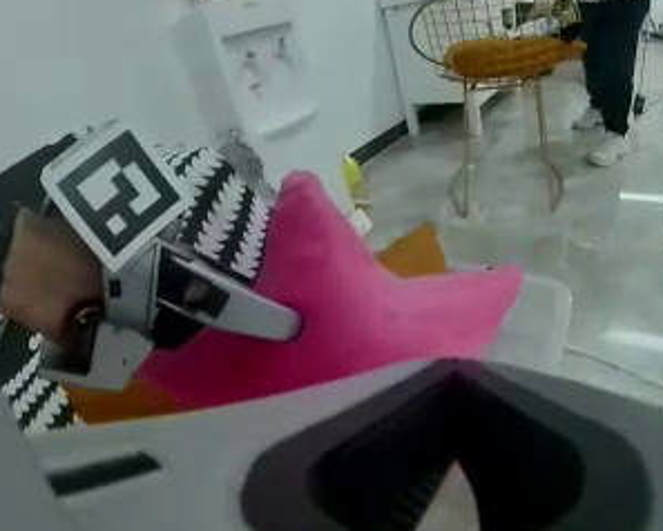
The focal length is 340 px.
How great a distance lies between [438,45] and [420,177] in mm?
715

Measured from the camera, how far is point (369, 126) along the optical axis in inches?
64.04

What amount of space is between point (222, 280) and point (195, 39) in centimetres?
94.8

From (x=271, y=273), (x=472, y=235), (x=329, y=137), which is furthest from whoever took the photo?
(x=329, y=137)

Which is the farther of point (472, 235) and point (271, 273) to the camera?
point (472, 235)

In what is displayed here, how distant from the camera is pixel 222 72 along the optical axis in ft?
2.784

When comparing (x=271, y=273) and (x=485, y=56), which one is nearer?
(x=271, y=273)

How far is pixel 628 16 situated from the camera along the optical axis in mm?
673

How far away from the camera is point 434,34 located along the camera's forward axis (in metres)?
1.355

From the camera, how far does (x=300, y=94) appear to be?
1000 mm

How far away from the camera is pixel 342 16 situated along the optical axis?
132.3 cm

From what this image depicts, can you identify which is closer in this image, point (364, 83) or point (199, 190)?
point (199, 190)

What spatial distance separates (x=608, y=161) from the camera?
95.3 centimetres

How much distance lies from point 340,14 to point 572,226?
1.354m

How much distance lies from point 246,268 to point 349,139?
1.150 metres

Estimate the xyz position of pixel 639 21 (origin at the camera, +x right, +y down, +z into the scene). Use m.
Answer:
(1.064, -0.898, 0.666)

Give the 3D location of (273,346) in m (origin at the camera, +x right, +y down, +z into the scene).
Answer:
(-0.043, 0.059, 0.262)

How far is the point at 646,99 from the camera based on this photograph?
126.6 centimetres

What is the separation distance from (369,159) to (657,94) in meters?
1.937

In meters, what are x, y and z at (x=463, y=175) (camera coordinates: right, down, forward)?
(0.524, -0.368, 1.274)

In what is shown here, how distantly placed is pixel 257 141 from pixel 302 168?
0.584ft

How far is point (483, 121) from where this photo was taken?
1674 mm

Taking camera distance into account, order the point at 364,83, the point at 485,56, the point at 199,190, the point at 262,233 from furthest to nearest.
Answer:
the point at 364,83 > the point at 485,56 > the point at 262,233 > the point at 199,190
